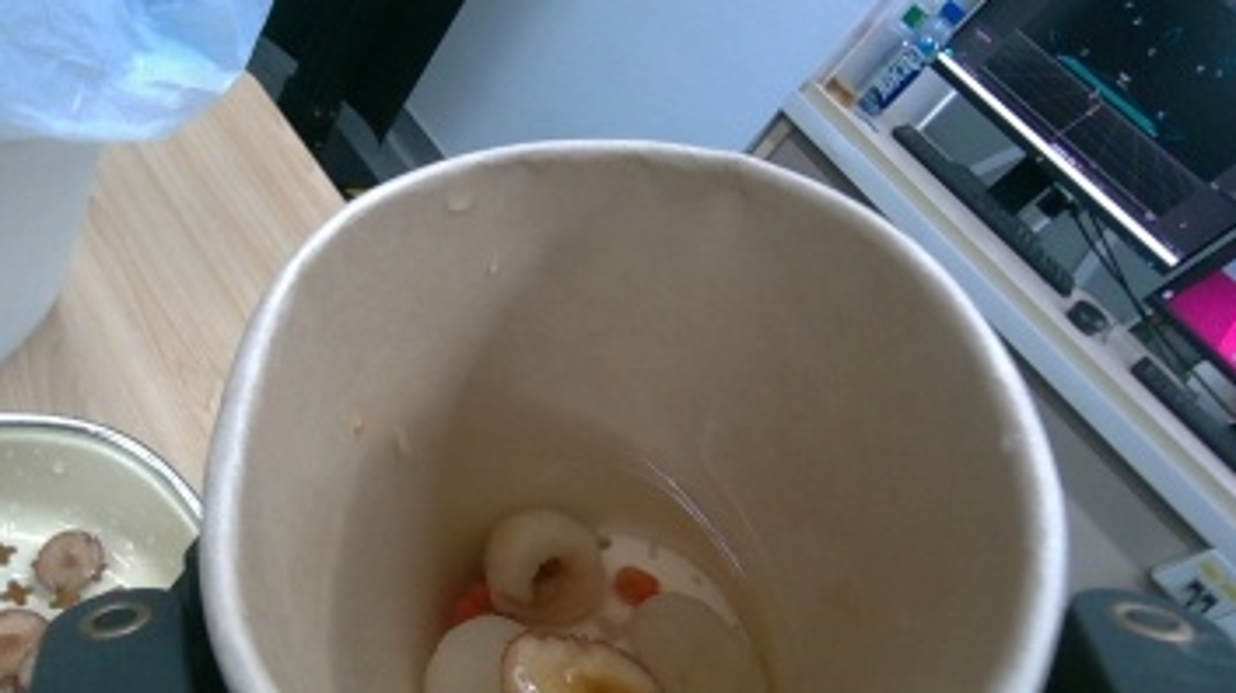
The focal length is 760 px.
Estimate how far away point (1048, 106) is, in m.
1.419
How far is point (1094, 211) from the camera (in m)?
1.418
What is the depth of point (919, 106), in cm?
164.9
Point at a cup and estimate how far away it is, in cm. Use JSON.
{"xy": [618, 334], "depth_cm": 12.1}
